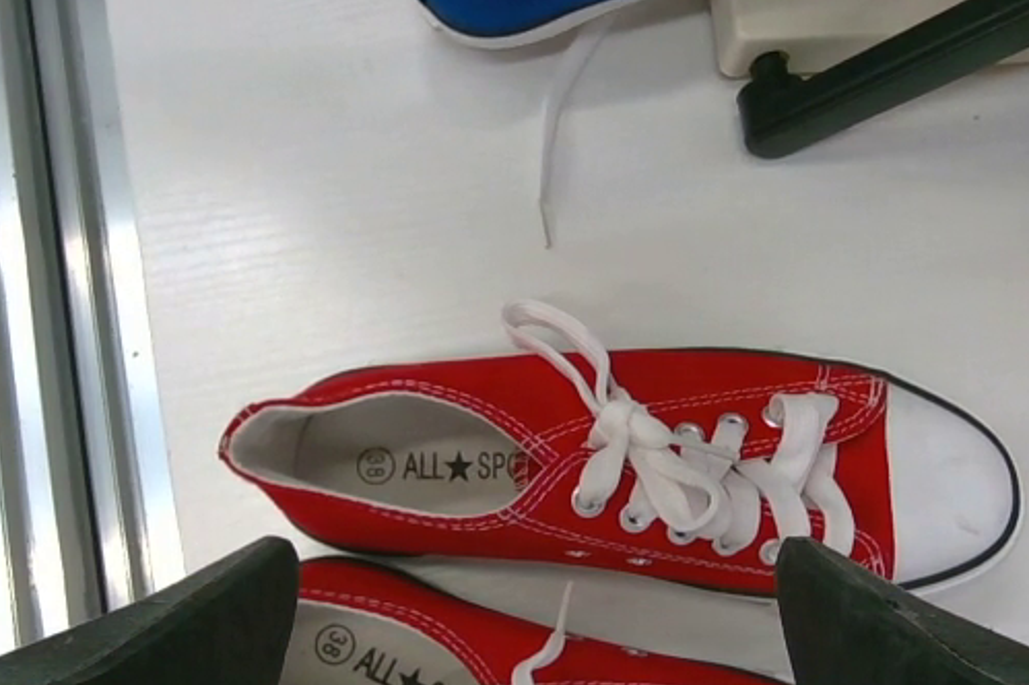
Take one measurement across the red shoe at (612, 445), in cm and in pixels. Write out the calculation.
Real size ≈ 23.5 cm
Opposite edges: (254, 406), (1019, 491)
Size in pixels = √((1019 - 254)² + (491 - 406)²) = 770 px
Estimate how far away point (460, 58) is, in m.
0.324
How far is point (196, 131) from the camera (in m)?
0.316
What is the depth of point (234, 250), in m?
0.308
